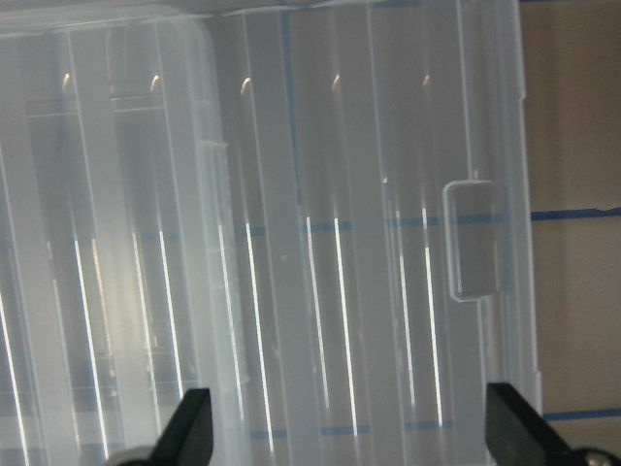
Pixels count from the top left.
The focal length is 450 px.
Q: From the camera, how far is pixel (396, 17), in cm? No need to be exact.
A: 47 centimeters
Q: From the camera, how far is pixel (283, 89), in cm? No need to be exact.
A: 48 centimeters
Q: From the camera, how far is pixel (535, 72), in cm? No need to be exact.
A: 48 centimeters
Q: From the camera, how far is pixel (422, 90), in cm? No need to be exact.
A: 49 centimeters
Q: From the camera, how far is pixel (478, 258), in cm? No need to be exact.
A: 51 centimeters
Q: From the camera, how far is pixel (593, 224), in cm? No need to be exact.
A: 50 centimeters
